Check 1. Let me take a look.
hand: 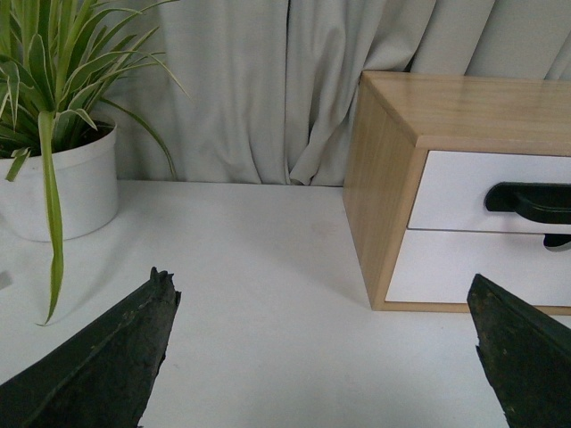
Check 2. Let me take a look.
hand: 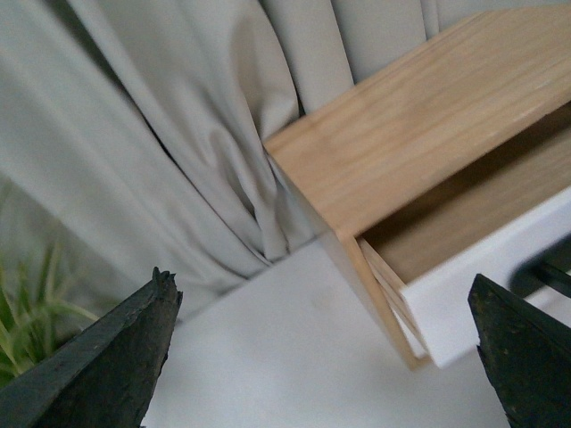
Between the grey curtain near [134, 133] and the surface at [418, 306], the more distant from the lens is the grey curtain near [134, 133].
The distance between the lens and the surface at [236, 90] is 17.1 inches.
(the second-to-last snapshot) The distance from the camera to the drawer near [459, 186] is 12.4 inches.
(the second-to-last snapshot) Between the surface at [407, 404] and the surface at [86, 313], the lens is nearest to the surface at [407, 404].
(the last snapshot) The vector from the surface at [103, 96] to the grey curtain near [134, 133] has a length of 2.1 inches.
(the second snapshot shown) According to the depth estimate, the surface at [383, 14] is 17.9 inches from the camera.
